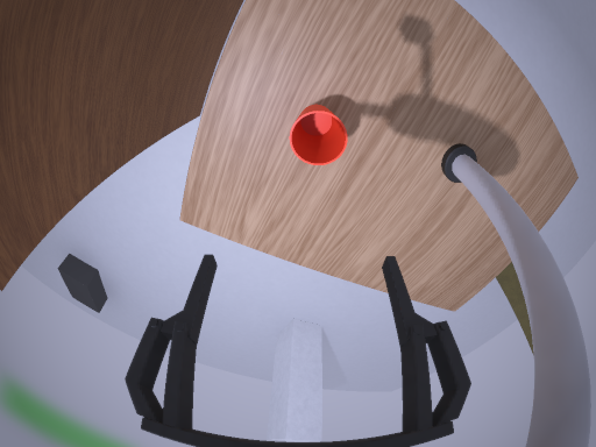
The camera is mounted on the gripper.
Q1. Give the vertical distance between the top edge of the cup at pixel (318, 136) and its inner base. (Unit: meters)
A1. around 0.118 metres

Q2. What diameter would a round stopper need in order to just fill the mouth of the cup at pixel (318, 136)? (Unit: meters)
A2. around 0.077 metres

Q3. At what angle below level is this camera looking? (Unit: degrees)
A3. around 53 deg

